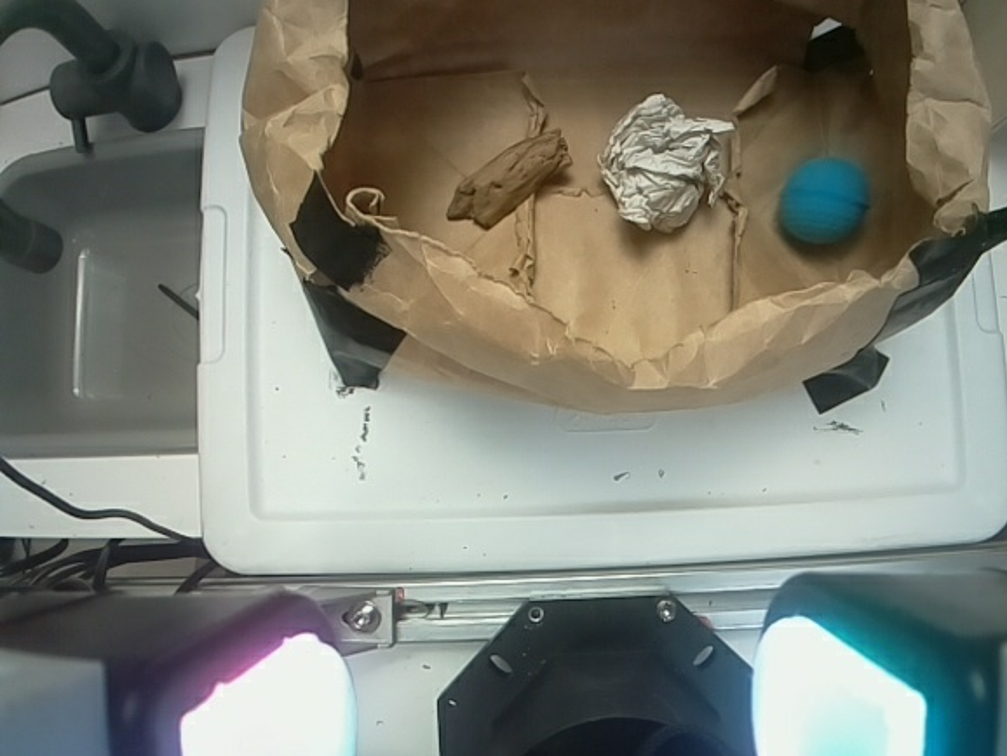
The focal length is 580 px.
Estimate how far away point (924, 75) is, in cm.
18.7
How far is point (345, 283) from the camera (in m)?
0.178
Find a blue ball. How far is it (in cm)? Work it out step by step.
Location: (826, 195)
Edges: (781, 200), (868, 200)
Apparent span = 868 - 781 = 87 px
Physical span: about 3.7 cm
Depth = focal length * physical span / apparent span = 580 * 3.7 / 87 = 24.7 cm
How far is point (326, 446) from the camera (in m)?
0.286
